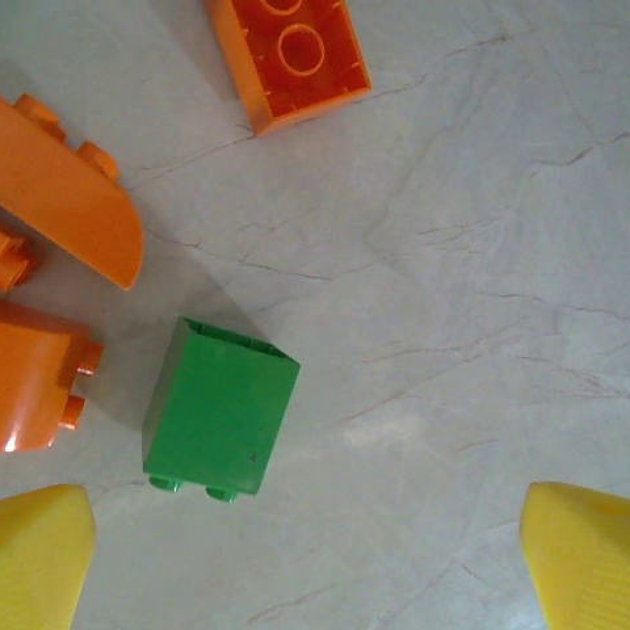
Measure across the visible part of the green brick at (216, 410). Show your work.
Actual size ≈ 4.6 cm
Opposite edges: (192, 483), (242, 335)
Size in pixels = √((242 − 192)² + (483 − 335)²) = 156 px
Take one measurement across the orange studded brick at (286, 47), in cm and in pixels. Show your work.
Actual size ≈ 3.6 cm
Opposite edges: (229, 68), (352, 25)
Size in pixels = √((352 − 229)² + (68 − 25)²) = 130 px
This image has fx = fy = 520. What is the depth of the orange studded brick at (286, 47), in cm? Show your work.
Distance = focal length × actual size ÷ size in pixels = 520 × 3.6 ÷ 130 = 14.4 cm
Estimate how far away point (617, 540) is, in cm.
6.8
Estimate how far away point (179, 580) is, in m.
0.17
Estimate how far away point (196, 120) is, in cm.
15.2
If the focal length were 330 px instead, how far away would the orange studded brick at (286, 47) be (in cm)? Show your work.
Distance = focal length × actual size ÷ size in pixels = 330 × 3.6 ÷ 130 = 9.1 cm
